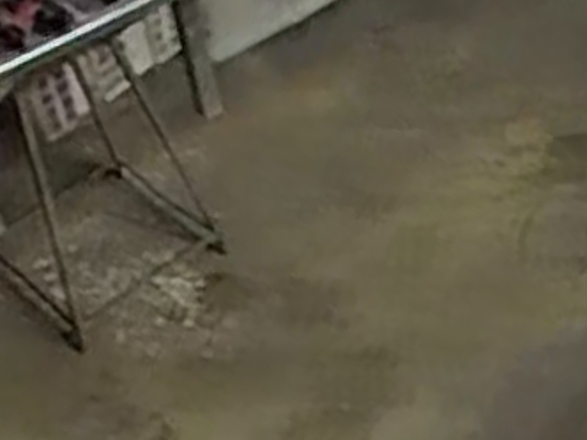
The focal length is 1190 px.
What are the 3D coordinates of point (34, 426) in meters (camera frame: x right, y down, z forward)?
(-0.344, 0.277, 1.675)

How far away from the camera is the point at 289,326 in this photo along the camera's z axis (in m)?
1.772

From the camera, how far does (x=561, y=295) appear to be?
1764 millimetres

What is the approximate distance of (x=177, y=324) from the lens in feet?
5.869

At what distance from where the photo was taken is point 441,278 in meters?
1.858

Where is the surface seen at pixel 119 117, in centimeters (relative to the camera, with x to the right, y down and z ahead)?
(-26.8, -16.1, 189.4)

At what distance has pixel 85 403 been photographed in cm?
167.8

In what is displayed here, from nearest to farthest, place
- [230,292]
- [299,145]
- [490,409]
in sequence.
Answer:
[490,409] < [230,292] < [299,145]

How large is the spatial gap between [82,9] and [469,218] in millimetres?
784

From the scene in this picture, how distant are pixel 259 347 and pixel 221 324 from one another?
7.1 cm

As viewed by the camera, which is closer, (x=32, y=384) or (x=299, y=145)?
(x=32, y=384)

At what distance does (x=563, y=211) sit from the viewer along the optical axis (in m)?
1.882

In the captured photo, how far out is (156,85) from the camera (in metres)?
2.046

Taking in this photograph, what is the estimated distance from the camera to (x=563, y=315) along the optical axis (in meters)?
1.725

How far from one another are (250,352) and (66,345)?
0.861ft

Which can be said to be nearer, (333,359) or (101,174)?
(333,359)

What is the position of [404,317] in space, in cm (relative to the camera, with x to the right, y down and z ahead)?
(16.8, 14.8, 180.7)

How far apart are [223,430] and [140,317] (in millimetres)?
264

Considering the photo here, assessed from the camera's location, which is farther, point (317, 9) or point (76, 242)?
point (317, 9)

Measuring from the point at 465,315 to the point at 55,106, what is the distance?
716mm

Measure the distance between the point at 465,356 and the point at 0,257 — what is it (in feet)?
2.350

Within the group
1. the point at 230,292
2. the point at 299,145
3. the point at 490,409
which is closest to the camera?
the point at 490,409

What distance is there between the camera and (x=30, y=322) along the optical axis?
1.811m
